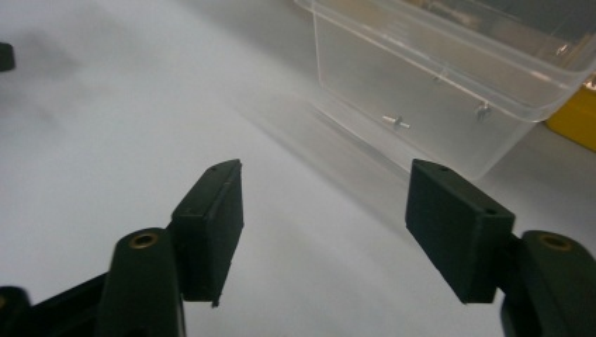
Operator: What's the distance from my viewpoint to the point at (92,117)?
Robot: 24.1cm
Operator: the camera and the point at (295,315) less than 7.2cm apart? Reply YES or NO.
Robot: NO
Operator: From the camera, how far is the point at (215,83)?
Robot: 24.6cm
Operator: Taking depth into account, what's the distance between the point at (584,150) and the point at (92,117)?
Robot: 34.8cm
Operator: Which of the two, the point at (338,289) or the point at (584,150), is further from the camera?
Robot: The point at (584,150)
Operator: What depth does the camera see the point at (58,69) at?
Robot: 27.1cm
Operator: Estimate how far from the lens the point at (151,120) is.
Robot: 23.4cm
